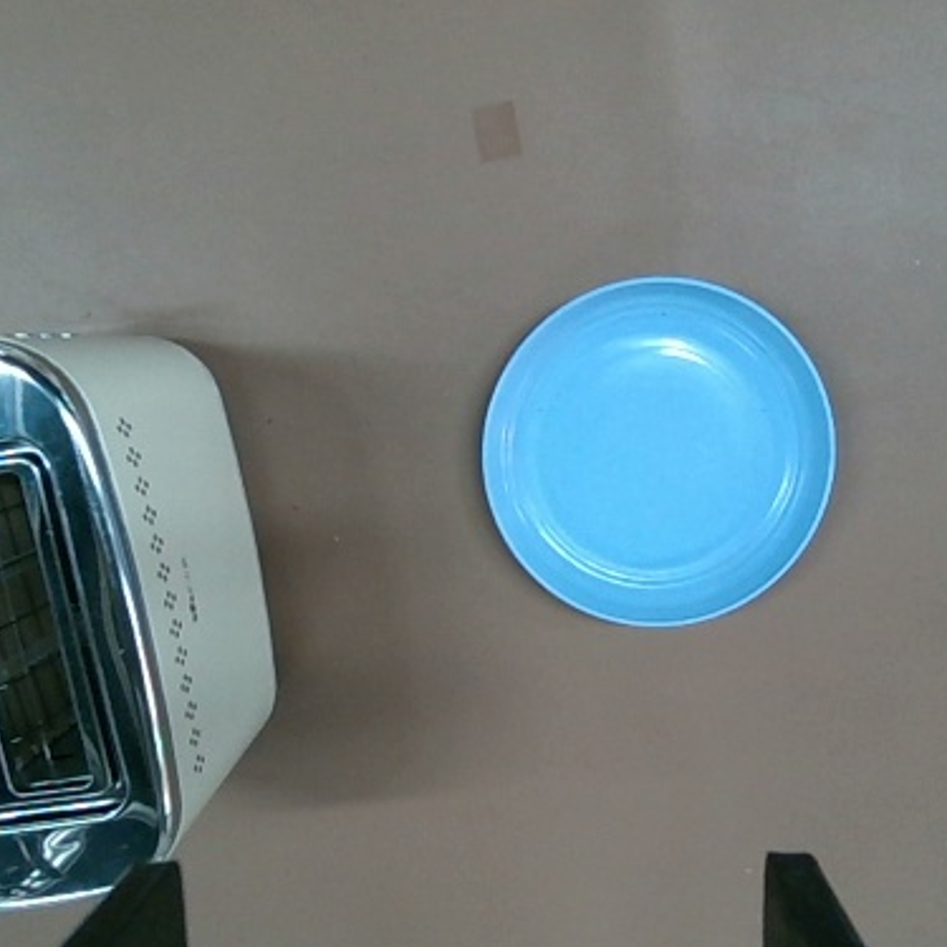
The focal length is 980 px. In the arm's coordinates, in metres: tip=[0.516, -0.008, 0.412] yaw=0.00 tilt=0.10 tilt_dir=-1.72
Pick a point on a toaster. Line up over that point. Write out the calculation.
Toaster: pixel (6, 612)
Going straight down, the gripper lands at: (536, 480)
Error right in the picture: about -0.225 m
Error up in the picture: about -0.027 m
Picture right, in the arm's axes = (cos(yaw), sin(yaw)) = (cos(0.00), sin(0.00)) = (1.000, 0.000)
Picture up, in the arm's axes = (-sin(yaw), cos(yaw)) = (0.000, 1.000)
Move = error right * picture right + error up * picture up = -0.225 * (1.000, 0.000) + (-0.027) * (0.000, 1.000) = (-0.225, -0.027) m
Target = tip + move = (0.516, -0.008) + (-0.225, -0.027) = (0.291, -0.035) m
Length of the move = sqrt((-0.225)^2 + (-0.027)^2) = 0.227 m
Already lined up (within 0.02 m)? 0.227 >= 0.02, so no
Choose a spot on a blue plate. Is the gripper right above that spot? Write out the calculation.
Blue plate: pixel (655, 450)
Going straight down, the gripper lands at: (536, 480)
Error right in the picture: about 0.069 m
Error up in the picture: about 0.016 m
Picture right, in the arm's axes = (cos(yaw), sin(yaw)) = (cos(0.00), sin(0.00)) = (1.000, 0.000)
Picture up, in the arm's axes = (-sin(yaw), cos(yaw)) = (0.000, 1.000)
Move = error right * picture right + error up * picture up = 0.069 * (1.000, 0.000) + 0.016 * (0.000, 1.000) = (0.069, 0.016) m
Target = tip + move = (0.516, -0.008) + (0.069, 0.016) = (0.585, 0.008) m
Length of the move = sqrt(0.069^2 + 0.016^2) = 0.071 m
Lined up (within 0.02 m)? 0.071 >= 0.02, so no
